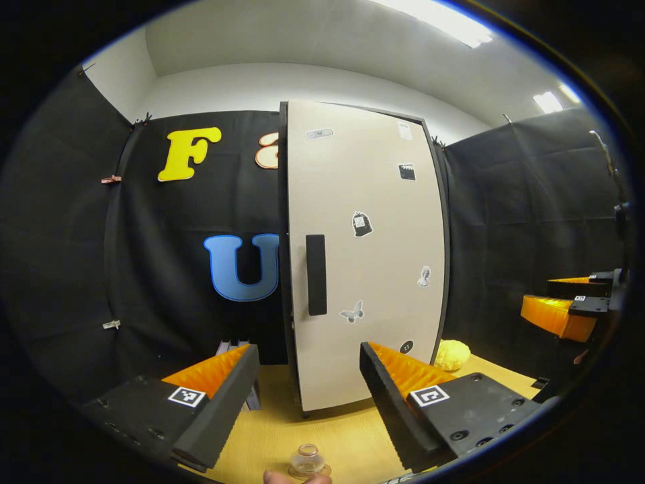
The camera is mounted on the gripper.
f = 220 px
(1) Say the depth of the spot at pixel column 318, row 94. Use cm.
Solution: around 96.2 centimetres
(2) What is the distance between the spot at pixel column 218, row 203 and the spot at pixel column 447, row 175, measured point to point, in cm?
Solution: around 125.1 centimetres
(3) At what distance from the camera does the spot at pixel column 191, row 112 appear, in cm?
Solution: around 76.2 centimetres
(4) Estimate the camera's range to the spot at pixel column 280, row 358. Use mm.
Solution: around 796 millimetres
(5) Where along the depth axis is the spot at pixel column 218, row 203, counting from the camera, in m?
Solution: around 0.777 metres
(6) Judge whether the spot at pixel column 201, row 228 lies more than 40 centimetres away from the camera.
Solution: yes
